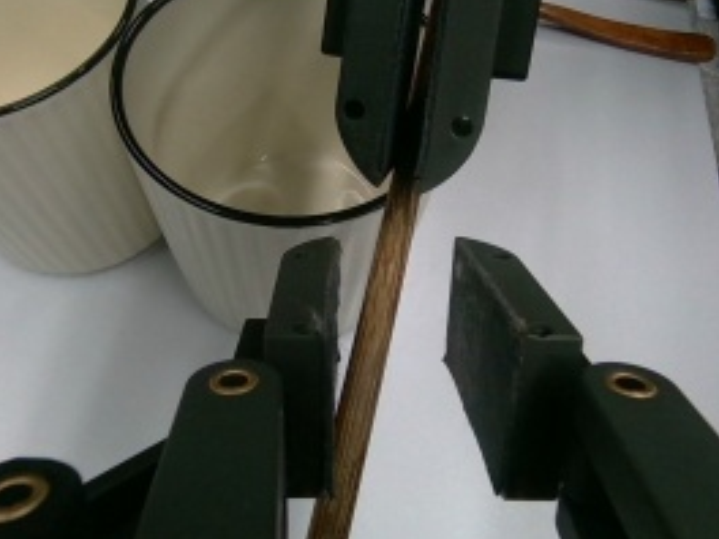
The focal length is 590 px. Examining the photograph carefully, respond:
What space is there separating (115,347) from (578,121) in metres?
0.223

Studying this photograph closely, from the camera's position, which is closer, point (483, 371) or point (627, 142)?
point (483, 371)

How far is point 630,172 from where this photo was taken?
0.872ft

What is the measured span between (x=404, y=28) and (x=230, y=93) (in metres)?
0.128

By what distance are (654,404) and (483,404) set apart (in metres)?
0.026

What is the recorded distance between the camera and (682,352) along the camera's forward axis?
0.231m

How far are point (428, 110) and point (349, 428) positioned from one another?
0.153ft

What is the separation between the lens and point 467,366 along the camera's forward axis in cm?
9.5

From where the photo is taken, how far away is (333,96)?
208 mm

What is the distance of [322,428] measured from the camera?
0.074 meters

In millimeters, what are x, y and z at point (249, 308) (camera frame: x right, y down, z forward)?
(-34, 12, 180)

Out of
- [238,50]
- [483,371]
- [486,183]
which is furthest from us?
[486,183]

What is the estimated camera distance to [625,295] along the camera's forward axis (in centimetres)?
24.0

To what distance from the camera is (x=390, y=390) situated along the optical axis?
0.215 metres

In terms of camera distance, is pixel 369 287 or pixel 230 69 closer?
pixel 369 287

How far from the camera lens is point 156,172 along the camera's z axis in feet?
0.437

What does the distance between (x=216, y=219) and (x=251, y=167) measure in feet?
0.361

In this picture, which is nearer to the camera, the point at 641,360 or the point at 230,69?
the point at 230,69

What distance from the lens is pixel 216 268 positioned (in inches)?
6.24

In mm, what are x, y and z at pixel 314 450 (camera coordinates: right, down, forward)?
(-6, 23, 75)

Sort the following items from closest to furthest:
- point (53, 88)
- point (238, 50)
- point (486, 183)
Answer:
point (53, 88) < point (238, 50) < point (486, 183)

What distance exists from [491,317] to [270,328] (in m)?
0.031

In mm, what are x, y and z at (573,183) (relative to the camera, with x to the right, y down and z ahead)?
(94, -38, 261)
